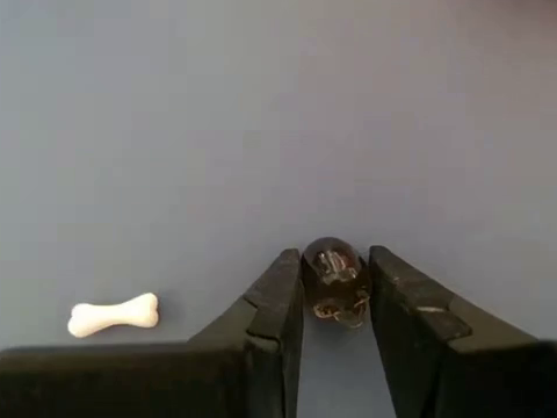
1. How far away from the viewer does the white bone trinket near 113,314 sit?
4.1 in
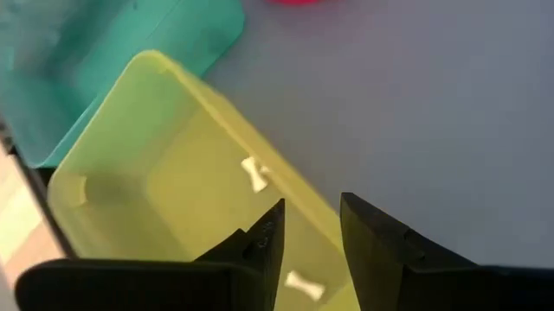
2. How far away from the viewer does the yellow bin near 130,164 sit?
8.7 in
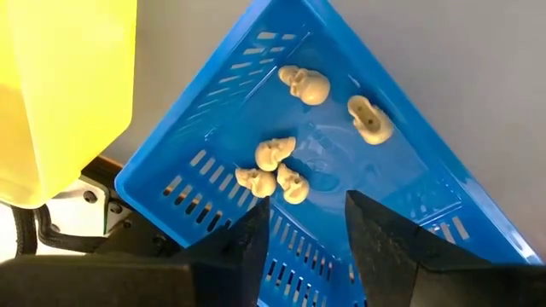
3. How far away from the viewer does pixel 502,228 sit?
3.5 in
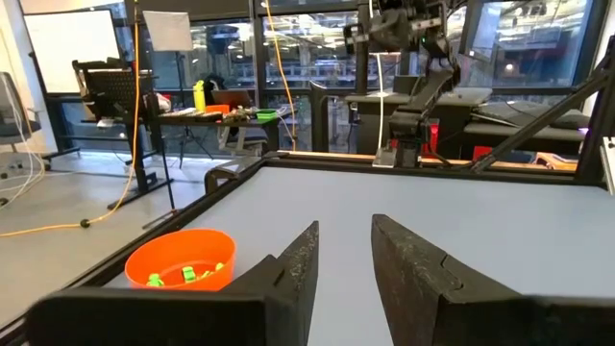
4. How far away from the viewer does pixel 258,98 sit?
145.1 in
